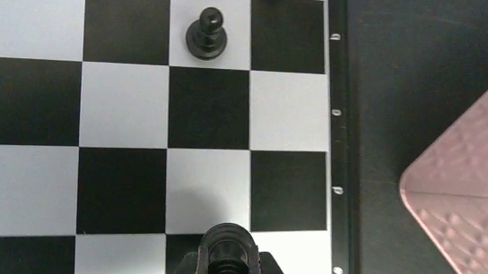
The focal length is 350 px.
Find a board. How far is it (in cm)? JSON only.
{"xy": [98, 147], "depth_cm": 12.7}
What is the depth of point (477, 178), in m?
0.12
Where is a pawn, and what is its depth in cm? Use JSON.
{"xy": [205, 36], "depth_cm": 12.4}
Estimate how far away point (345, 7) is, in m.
0.15
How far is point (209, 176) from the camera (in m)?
0.13
